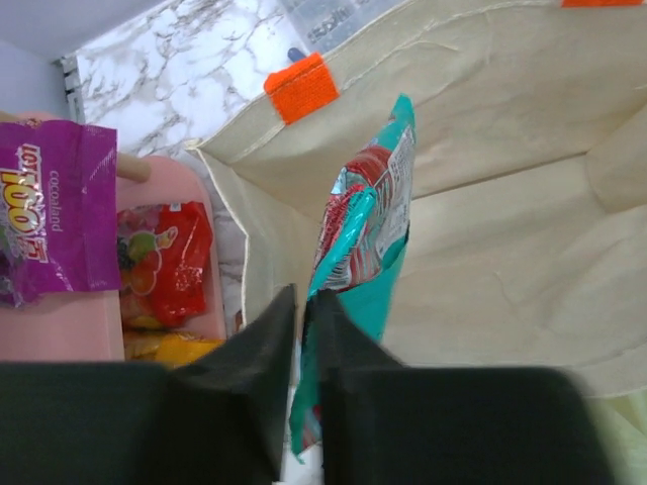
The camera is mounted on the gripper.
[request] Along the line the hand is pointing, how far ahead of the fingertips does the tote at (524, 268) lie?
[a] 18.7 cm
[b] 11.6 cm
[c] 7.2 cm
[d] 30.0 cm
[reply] b
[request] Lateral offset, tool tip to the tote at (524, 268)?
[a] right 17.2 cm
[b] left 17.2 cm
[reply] a
